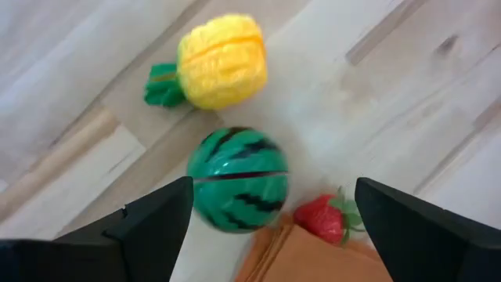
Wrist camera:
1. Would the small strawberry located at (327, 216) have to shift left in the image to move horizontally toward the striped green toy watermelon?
yes
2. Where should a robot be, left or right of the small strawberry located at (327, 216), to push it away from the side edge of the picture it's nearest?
right
